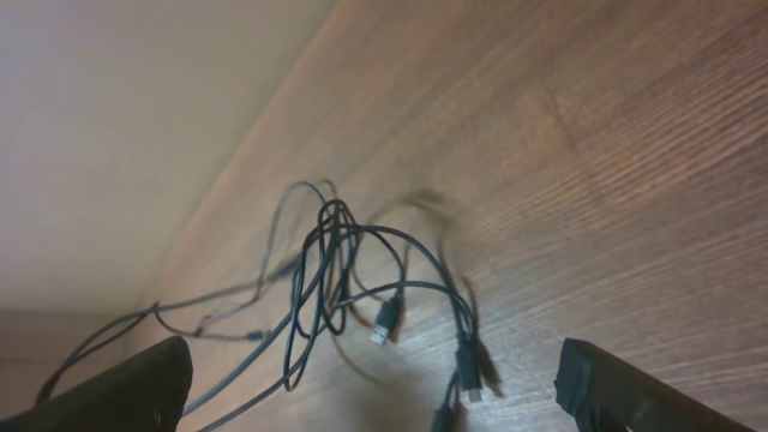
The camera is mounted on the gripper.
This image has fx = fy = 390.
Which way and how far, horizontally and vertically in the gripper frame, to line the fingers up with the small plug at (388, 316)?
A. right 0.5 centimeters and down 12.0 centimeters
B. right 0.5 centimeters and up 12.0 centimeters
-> A
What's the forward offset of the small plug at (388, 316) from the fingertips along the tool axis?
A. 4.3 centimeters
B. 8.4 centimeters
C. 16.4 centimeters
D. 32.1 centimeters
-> C
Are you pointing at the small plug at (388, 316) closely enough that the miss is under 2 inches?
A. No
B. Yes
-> A
